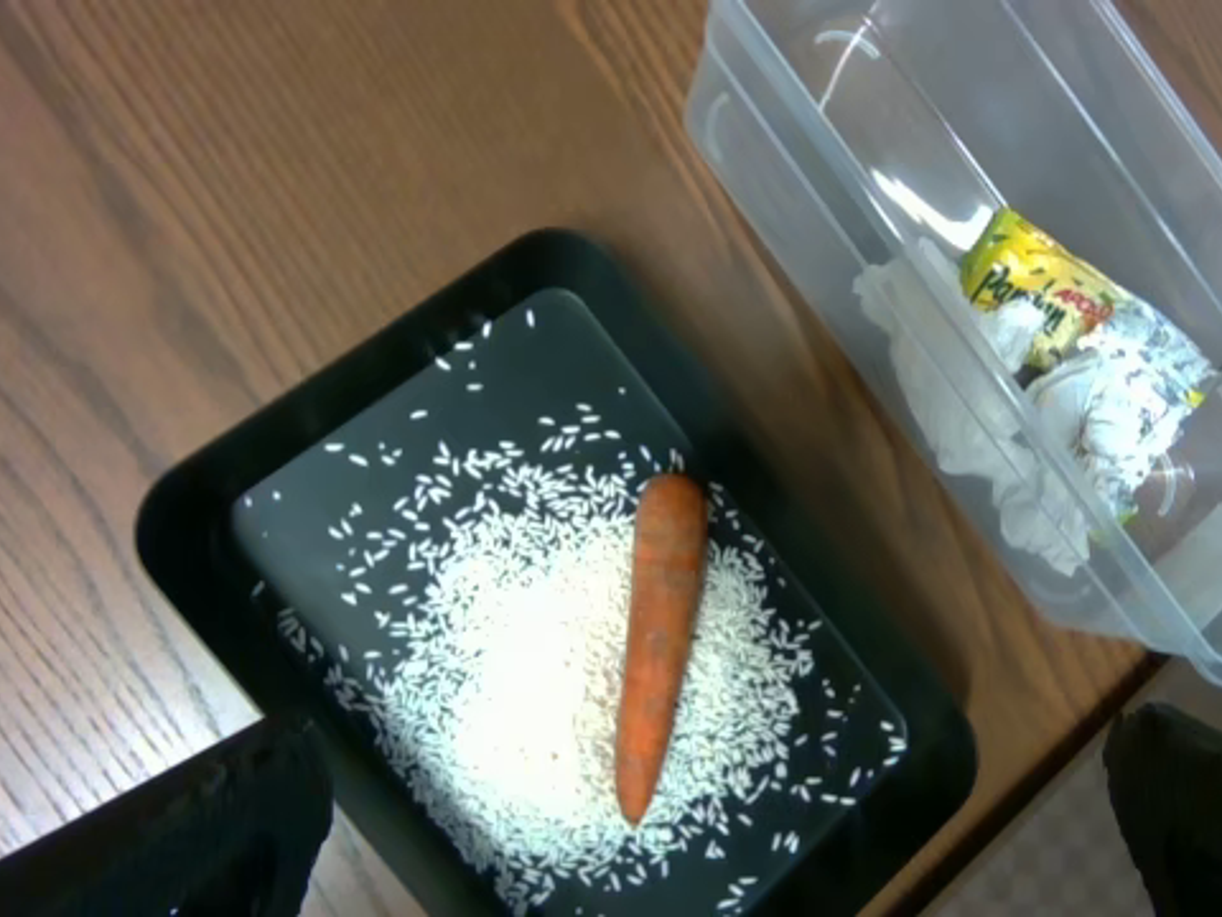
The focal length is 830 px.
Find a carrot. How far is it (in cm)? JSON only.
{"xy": [670, 520], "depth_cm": 31.1}
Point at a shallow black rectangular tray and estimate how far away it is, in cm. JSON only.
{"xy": [864, 841], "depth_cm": 33.5}
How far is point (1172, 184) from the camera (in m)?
0.322
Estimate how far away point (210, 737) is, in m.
0.292
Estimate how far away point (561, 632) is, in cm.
32.1
